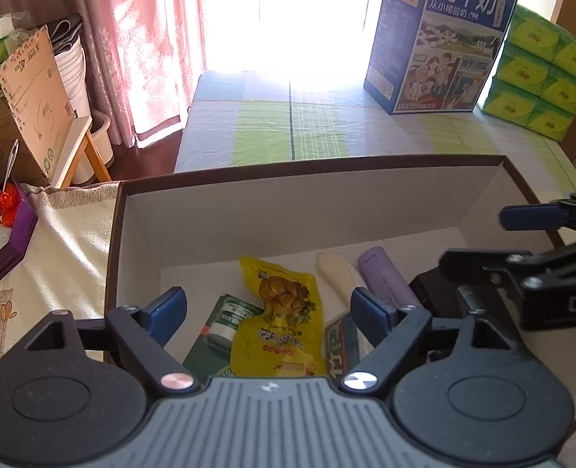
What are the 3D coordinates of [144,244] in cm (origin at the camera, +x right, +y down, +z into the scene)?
(-10.9, 0.9, 22.2)

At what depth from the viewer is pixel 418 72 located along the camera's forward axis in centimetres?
39.5

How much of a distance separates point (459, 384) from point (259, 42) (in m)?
1.571

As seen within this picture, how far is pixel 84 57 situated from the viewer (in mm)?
913

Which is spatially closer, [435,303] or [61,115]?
[435,303]

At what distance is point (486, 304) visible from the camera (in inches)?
9.16

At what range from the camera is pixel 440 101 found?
460mm

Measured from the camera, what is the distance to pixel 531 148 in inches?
18.50

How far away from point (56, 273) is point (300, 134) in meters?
0.570

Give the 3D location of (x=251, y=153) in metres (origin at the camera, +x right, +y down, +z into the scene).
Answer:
(-0.045, -0.099, 0.373)

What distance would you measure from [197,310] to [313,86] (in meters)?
0.406

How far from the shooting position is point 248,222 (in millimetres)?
239

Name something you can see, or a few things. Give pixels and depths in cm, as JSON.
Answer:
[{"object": "yellow snack pouch", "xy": [282, 318], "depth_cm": 23.3}, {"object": "open box", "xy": [309, 204], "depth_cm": 23.9}]

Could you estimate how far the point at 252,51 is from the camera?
130.5 cm

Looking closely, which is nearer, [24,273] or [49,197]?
[24,273]

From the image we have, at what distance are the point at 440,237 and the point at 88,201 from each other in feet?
2.390

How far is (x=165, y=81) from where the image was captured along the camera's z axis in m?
1.258

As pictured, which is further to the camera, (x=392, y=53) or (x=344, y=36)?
(x=344, y=36)
